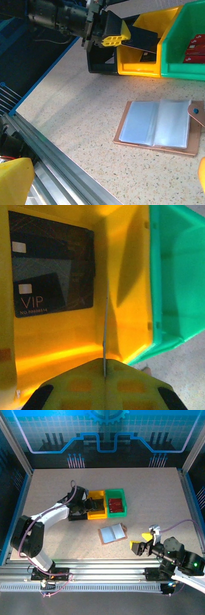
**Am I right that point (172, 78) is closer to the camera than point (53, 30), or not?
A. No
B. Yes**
B.

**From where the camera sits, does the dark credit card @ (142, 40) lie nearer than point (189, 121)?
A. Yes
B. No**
B.

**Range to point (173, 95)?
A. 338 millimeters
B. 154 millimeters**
A.

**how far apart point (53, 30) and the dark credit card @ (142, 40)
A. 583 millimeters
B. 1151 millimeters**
A.

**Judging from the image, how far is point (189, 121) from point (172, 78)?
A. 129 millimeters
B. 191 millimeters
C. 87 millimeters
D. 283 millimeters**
A.

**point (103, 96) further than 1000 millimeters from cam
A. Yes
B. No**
B.

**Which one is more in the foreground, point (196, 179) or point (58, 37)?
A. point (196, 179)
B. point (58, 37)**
A.

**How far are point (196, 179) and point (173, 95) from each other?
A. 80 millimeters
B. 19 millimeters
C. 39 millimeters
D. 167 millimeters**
D.

